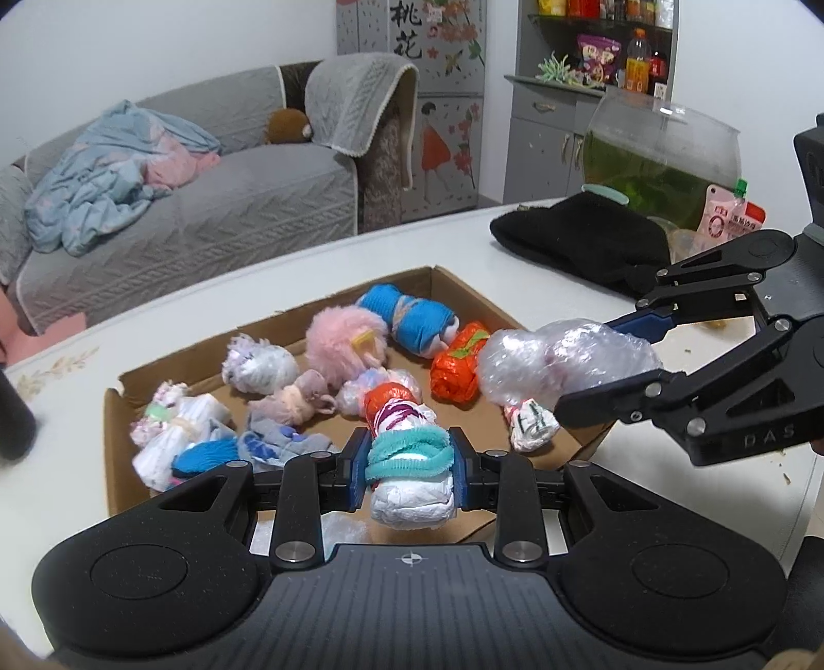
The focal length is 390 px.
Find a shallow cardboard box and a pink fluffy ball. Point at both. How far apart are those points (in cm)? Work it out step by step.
Shallow cardboard box: pixel (195, 366), depth ~ 29.0 cm
Pink fluffy ball: pixel (339, 354), depth ~ 27.4 cm
Difference in the image plane ~ 13.0 cm
Depth difference = 29.0 - 27.4 = 1.6 cm
Distance = sqrt(difference in the image plane**2 + depth difference**2) = sqrt(13.0**2 + 1.6**2) = 13.1 cm
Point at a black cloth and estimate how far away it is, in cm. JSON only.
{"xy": [587, 236], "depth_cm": 43.8}
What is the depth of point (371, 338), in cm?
28.8
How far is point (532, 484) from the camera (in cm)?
8.7
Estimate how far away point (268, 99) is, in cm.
128.7
